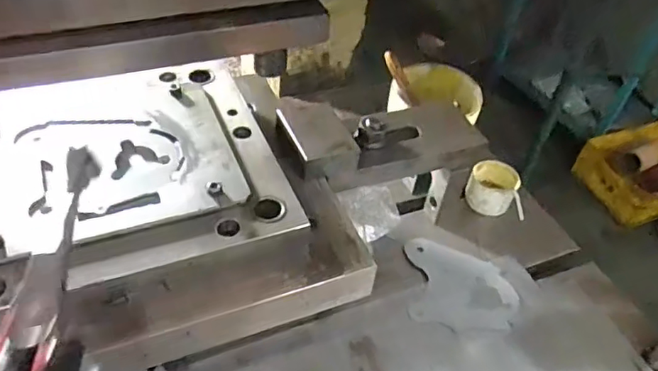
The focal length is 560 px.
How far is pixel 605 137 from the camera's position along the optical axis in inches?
90.28

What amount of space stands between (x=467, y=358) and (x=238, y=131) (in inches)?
14.35

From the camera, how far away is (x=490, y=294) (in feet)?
2.31

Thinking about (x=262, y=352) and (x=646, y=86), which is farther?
(x=646, y=86)

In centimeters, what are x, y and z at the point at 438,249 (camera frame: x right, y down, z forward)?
(14.7, 8.7, 75.0)

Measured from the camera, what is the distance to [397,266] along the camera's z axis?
0.72m

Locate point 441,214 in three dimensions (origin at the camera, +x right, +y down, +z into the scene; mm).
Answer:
(155, 41, 767)

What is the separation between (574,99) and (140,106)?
230.6 centimetres

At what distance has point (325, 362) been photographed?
24.20 inches

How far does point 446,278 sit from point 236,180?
33.2 cm

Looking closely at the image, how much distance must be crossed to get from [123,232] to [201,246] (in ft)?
0.22

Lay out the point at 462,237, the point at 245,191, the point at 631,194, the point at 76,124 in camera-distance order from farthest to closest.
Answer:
the point at 631,194
the point at 462,237
the point at 76,124
the point at 245,191

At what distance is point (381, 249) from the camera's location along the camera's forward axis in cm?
73.5

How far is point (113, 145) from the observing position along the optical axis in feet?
1.78

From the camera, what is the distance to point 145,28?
0.34m

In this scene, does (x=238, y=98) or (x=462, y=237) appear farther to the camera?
(x=462, y=237)

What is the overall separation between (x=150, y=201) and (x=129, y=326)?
11.0 centimetres

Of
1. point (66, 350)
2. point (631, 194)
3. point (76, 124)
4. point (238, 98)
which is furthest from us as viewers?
point (631, 194)

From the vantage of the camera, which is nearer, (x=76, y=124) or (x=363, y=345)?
(x=76, y=124)

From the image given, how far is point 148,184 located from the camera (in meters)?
0.51

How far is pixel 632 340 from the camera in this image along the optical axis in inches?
27.42

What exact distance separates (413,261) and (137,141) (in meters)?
0.38

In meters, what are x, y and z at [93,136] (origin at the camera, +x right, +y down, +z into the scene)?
(-0.234, -0.049, 0.549)
